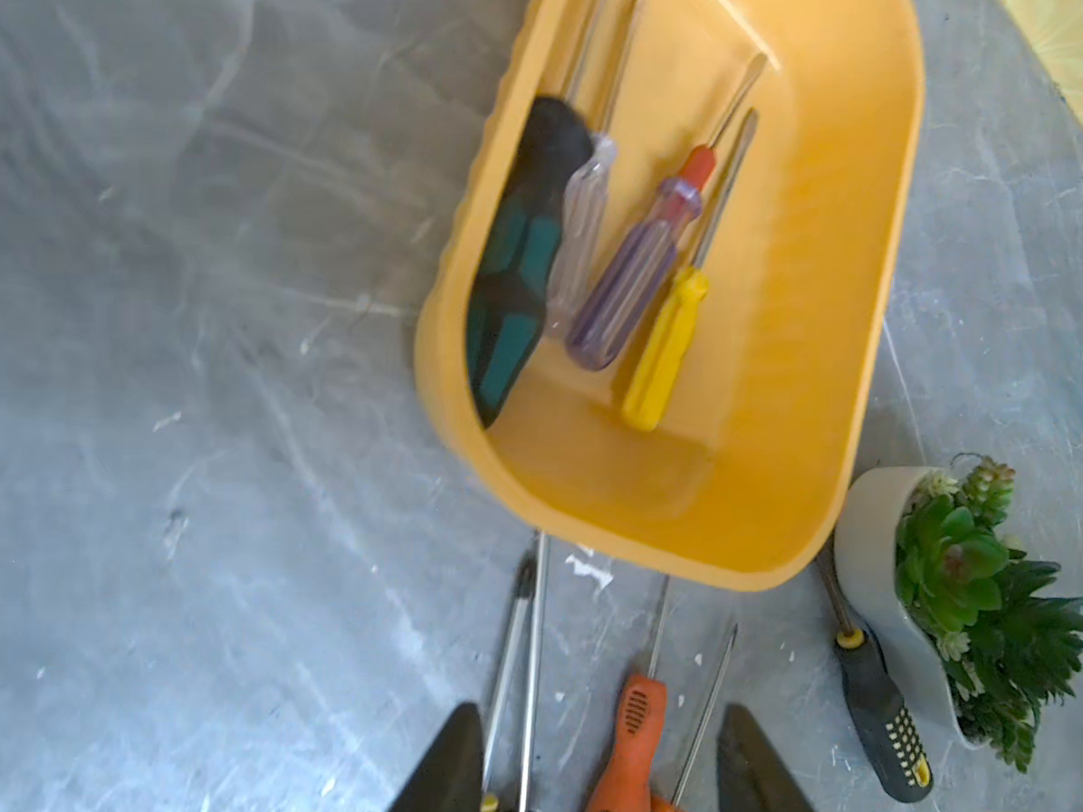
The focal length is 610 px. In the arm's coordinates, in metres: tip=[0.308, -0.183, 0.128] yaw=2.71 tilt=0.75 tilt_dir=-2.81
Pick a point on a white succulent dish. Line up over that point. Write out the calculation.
White succulent dish: pixel (871, 544)
Spot straight below the gripper: (380, 568)
Error right in the picture ~ 0.232 m
Error up in the picture ~ -0.015 m, ignoring height (the point only appears above the landing spot because of the viewpoint)
Picture right, in the arm's axes = (cos(yaw), sin(yaw)) = (cos(2.71), sin(2.71)) = (-0.908, 0.418)
Picture up, in the arm's axes = (-sin(yaw), cos(yaw)) = (-0.418, -0.908)
Move = error right * picture right + error up * picture up = 0.232 * (-0.908, 0.418) + (-0.015) * (-0.418, -0.908) = (-0.204, 0.111) m
New position = tip + move = (0.308, -0.183) + (-0.204, 0.111) = (0.104, -0.072) m
Length of the move = sqrt((-0.204)**2 + 0.111**2) = 0.232 m
Already lined up (within 0.02 m)? 0.232 >= 0.02, so no
